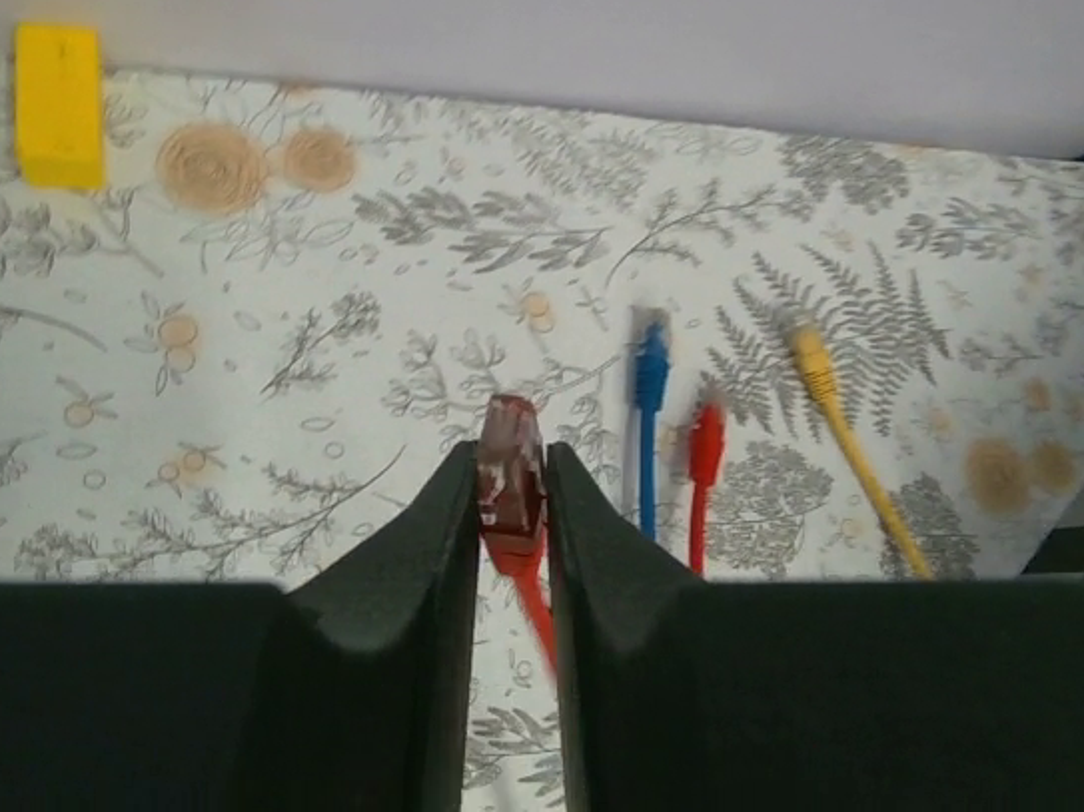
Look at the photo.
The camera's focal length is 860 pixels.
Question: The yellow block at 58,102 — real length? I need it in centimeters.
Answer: 5.6

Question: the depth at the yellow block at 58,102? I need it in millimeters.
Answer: 288

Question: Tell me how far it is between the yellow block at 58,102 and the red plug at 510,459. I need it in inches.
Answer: 9.5

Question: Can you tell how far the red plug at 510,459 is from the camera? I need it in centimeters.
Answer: 13.5

